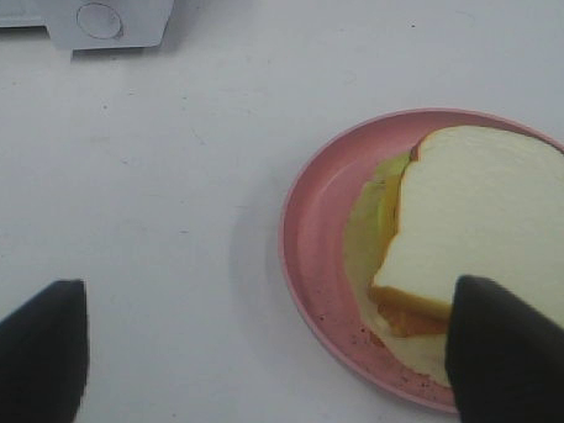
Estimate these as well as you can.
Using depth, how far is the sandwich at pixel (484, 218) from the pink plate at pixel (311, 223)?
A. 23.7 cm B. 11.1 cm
B
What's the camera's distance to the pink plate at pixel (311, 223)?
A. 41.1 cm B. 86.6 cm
A
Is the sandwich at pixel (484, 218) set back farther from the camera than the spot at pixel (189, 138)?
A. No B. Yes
A
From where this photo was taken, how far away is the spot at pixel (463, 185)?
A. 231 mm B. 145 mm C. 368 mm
C
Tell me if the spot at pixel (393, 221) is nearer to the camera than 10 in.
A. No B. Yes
A
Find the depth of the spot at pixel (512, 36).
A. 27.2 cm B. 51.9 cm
B
